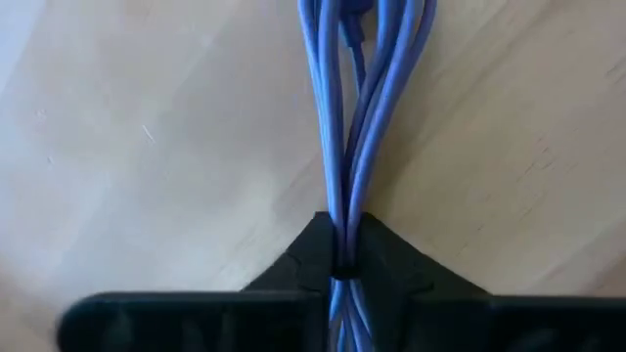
Prompt: the depth at the surface at (x=409, y=279)? (in cm)
Response: around 6cm

Prompt: From where this photo was taken, how far away is the surface at (x=75, y=323)? (in cm)
Response: around 3cm

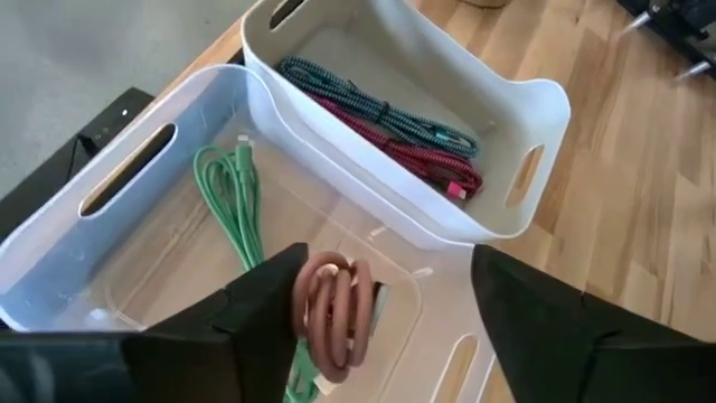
Prompt: the depth at the white bin @ (x=492, y=102)? (in cm)
Response: around 29cm

Prompt: From where this photo was taken, how far away is the surface at (x=331, y=226)? (in cm)
Response: around 25cm

